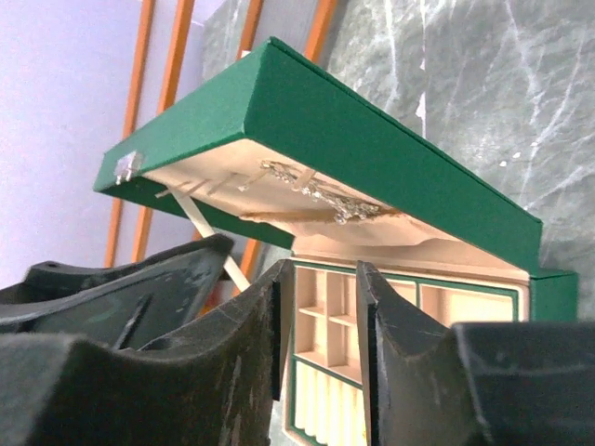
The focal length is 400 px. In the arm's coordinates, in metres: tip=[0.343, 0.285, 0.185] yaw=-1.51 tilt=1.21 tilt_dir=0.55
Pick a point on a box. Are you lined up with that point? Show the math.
Box: pixel (304, 150)
Going straight down, the gripper lands at: (496, 268)
Error right in the image ≈ 0.027 m (measured in the arm's xy plane; from this camera angle, the point appears left of the landing spot)
Error up in the image ≈ 0.034 m
Image right, in the arm's axes = (cos(yaw), sin(yaw)) = (cos(-1.51), sin(-1.51)) = (0.061, -0.998)
Image up, in the arm's axes = (-sin(yaw), cos(yaw)) = (0.998, 0.061)
Move = error right * image right + error up * image up = 0.027 * (0.061, -0.998) + 0.034 * (0.998, 0.061) = (0.036, -0.025) m
New position = tip + move = (0.343, 0.285) + (0.036, -0.025) = (0.379, 0.260) m
Length of the move = sqrt(0.036^2 + (-0.025)^2) = 0.044 m
Lined up (within 0.02 m)? 0.044 >= 0.02, so no
